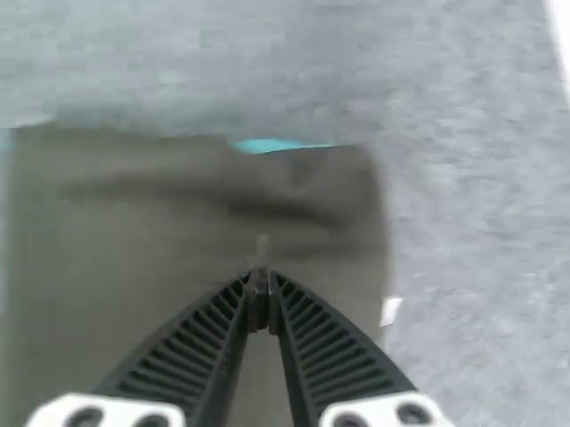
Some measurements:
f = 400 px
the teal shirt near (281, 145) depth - 21 centimetres
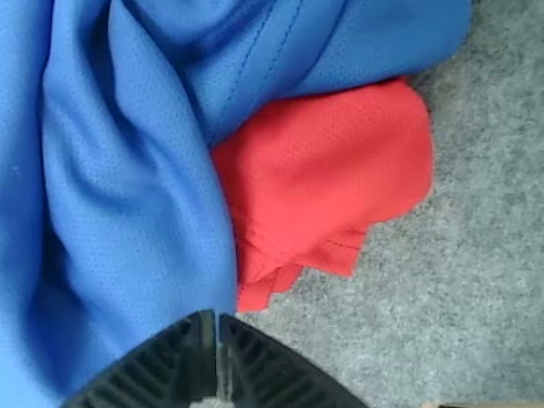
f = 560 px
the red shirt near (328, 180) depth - 16 centimetres
